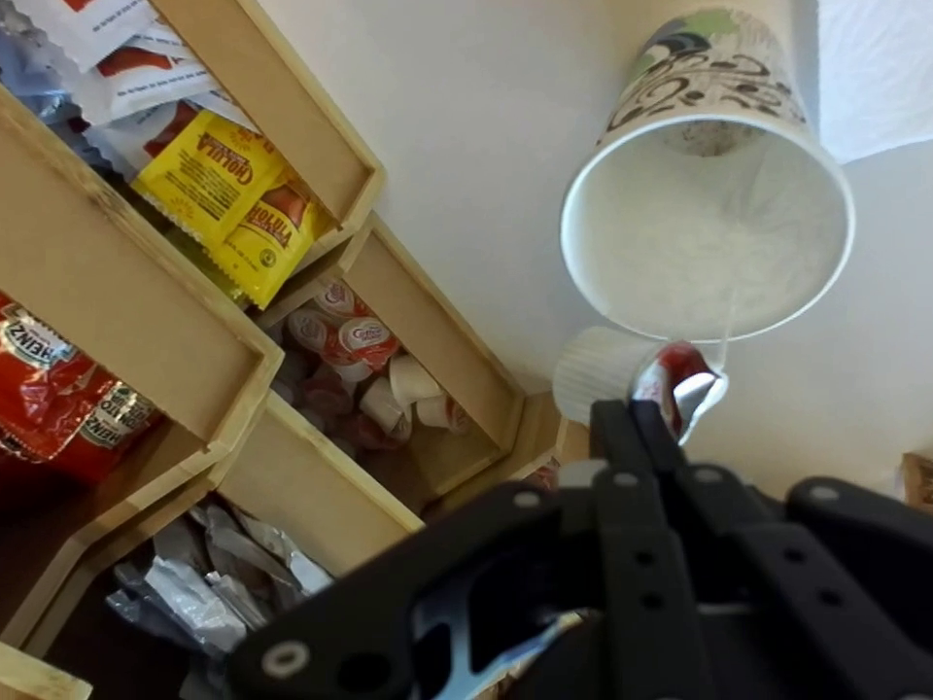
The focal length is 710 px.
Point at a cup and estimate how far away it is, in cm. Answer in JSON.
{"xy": [701, 234], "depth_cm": 28.4}
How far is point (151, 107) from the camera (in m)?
0.28
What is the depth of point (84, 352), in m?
0.23
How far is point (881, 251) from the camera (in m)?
0.35
